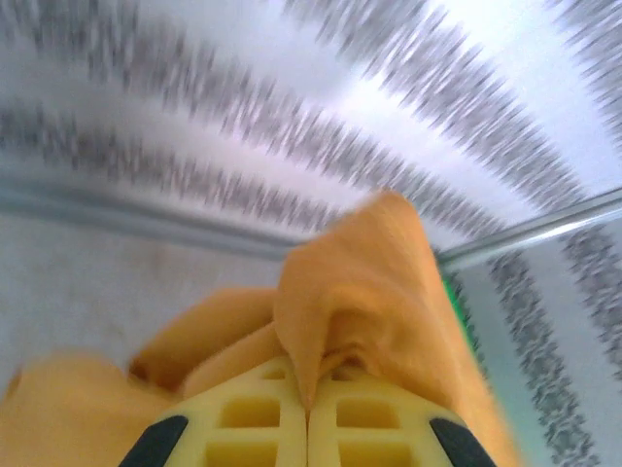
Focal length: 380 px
The cloth seen at 361,292 or the point at 253,125, which one's closer?
Going with the cloth seen at 361,292.
Let me know the depth of the point at 359,260. I need it in centimetres.
The camera is 10 cm from the point at 359,260.
what is distance of the point at 79,21 to the camera
I need it in centimetres.
I'd estimate 25 cm.
Which is nearer to us in this shot, the point at 552,279 or the point at 201,415?
The point at 201,415.
How far is the point at 365,65 from me, looking through this camera? I need it in centimetres.
The camera is 33 cm from the point at 365,65.
How far away from the viewer does the point at 535,175 sit? I need it in centimetres.
That's 56 cm.
I'm wondering how far the cloth seen at 361,292 is from the point at 253,125. I need it in centimetres.
It comes to 32 cm.
